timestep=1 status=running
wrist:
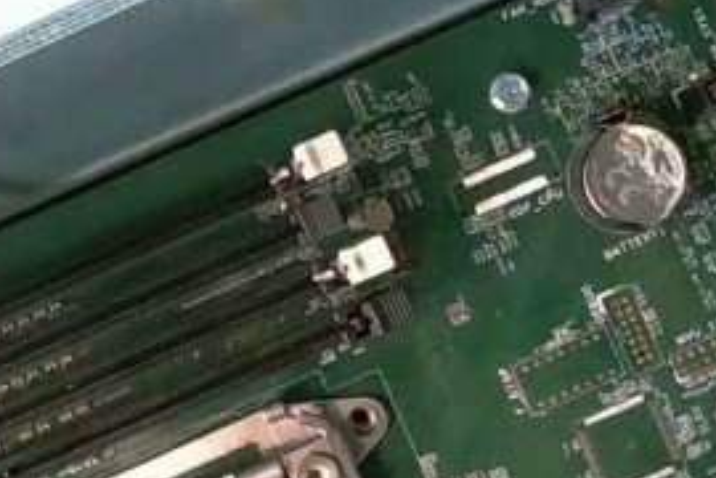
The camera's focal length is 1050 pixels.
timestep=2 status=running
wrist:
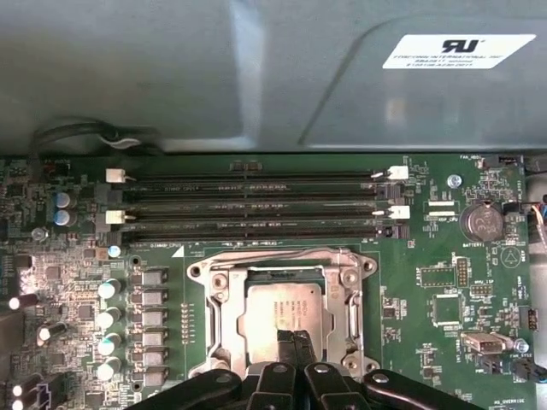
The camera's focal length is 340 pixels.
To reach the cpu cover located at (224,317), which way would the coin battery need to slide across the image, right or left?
Left.
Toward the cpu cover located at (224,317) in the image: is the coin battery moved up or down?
Down.
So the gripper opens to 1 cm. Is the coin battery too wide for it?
Yes.
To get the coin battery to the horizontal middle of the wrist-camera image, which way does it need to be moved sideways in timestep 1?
Left.
